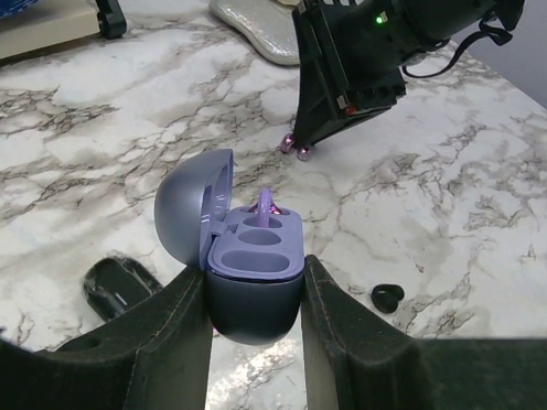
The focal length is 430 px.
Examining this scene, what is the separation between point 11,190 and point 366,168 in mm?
306

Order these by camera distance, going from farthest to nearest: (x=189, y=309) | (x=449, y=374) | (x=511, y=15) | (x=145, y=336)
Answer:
(x=511, y=15)
(x=189, y=309)
(x=145, y=336)
(x=449, y=374)

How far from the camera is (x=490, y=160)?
0.494m

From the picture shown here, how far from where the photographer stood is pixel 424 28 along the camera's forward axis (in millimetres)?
286

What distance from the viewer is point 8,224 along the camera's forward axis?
293 mm

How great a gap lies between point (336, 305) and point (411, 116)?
0.460 m

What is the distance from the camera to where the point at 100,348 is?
0.071 metres

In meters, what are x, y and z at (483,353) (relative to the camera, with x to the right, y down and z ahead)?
(0.016, 0.012, 0.033)

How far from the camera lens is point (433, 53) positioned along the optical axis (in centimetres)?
64.2

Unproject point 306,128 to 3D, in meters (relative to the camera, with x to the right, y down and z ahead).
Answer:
(0.029, -0.069, 0.392)

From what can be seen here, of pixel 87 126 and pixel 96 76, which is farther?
pixel 96 76

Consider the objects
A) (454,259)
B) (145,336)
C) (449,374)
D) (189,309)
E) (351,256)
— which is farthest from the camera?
(454,259)

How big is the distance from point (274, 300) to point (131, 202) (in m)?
0.246

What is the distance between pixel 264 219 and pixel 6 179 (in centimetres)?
26.0

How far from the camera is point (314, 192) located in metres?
0.387

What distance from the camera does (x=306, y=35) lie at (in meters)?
0.344

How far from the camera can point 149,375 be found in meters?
0.073

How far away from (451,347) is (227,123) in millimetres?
400

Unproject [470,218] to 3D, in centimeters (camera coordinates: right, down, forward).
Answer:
(19.2, 1.4, 41.9)

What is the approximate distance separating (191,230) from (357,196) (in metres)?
0.306

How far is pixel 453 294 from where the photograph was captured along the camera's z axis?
13.82 inches

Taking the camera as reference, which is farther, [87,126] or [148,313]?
[87,126]

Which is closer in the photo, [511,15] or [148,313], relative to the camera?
[148,313]
